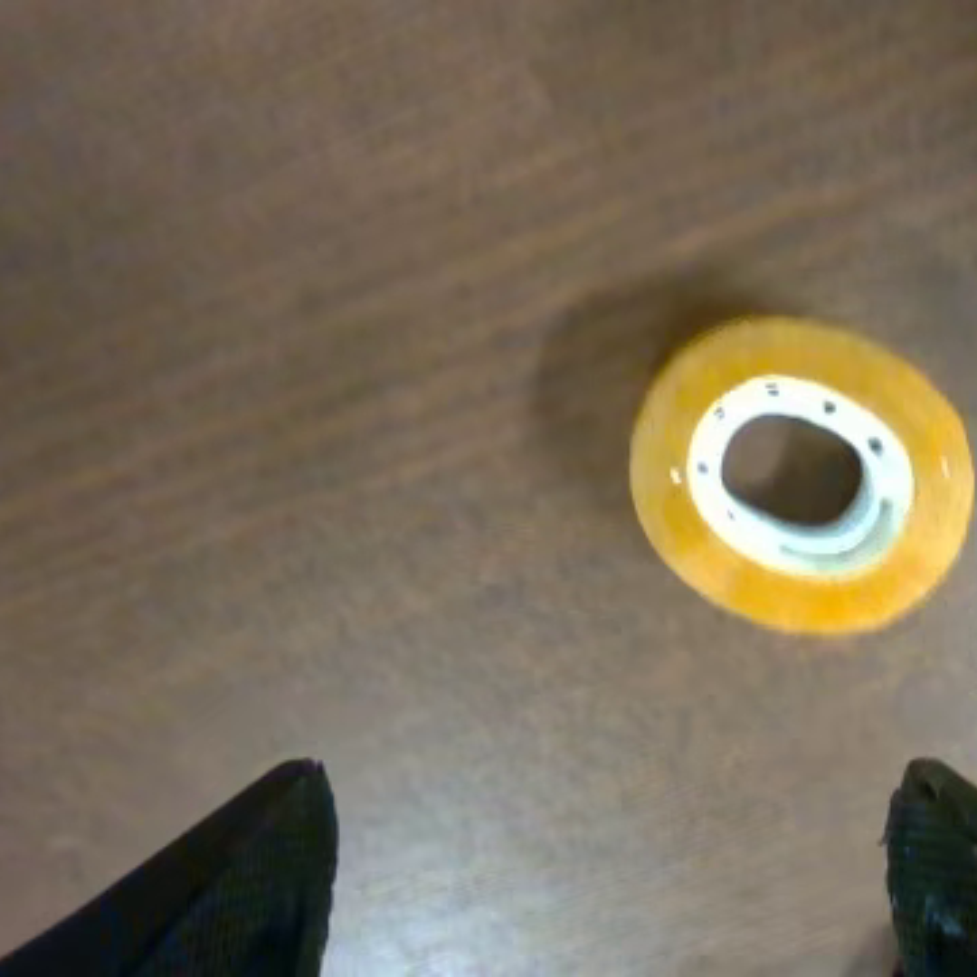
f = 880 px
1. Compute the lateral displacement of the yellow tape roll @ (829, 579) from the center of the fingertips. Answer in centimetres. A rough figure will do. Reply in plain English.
Just about 4 centimetres to the right.
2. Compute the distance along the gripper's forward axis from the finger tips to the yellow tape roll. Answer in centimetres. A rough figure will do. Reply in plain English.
Roughly 6 centimetres ahead of the tips.
